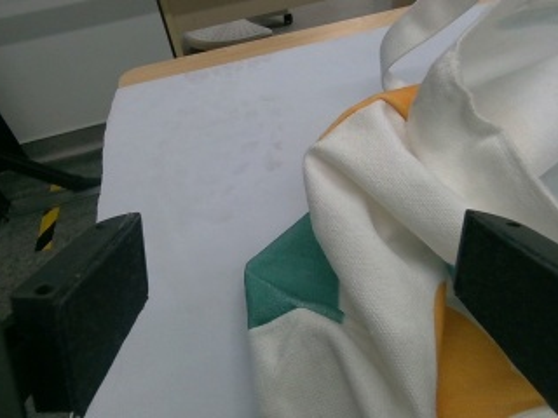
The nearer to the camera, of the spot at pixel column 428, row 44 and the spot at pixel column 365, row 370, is the spot at pixel column 365, row 370.
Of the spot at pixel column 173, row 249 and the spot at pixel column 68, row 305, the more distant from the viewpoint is the spot at pixel column 173, row 249.
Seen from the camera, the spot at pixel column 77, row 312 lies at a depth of 6.7 cm.
